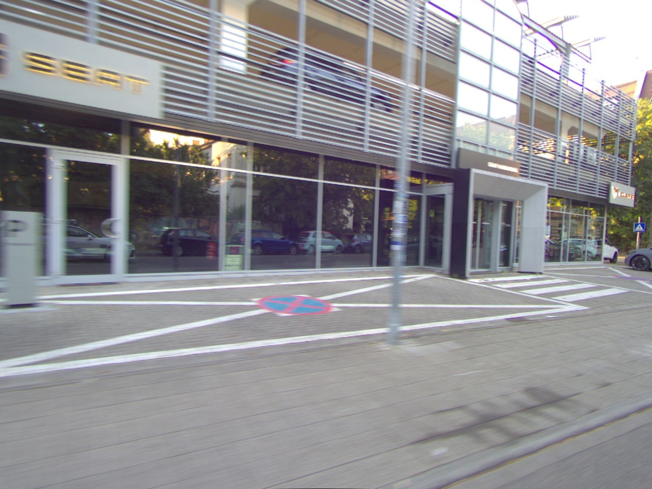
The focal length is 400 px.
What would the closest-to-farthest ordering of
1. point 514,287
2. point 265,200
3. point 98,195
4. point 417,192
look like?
point 514,287
point 417,192
point 98,195
point 265,200

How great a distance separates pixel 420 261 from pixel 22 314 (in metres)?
10.8

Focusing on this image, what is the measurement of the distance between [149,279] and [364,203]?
25205mm

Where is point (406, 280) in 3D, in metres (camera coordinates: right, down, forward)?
(2.09, 0.91, 10.40)

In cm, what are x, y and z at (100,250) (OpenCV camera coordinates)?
(-485, 13, 862)

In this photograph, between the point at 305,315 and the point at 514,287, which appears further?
the point at 514,287

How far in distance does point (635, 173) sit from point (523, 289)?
19.8 metres

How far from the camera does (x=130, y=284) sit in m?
7.75

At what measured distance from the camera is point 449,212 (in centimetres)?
1199

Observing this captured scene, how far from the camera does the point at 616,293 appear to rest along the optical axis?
10.6 metres

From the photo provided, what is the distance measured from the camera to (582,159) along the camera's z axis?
1997cm

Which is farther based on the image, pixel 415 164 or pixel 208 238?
pixel 415 164

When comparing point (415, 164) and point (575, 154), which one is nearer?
point (415, 164)

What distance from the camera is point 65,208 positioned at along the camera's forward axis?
7.50m

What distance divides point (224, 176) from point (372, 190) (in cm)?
459

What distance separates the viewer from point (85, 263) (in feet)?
25.7

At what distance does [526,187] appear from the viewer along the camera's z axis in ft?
45.3

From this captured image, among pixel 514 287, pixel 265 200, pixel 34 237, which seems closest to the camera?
pixel 34 237

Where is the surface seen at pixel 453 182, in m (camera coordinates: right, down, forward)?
(3.74, -1.74, 11.81)

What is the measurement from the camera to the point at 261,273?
32.5ft

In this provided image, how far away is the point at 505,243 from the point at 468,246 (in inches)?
96.3

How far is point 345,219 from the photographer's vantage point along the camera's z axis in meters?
29.5

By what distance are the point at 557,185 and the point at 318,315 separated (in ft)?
56.3
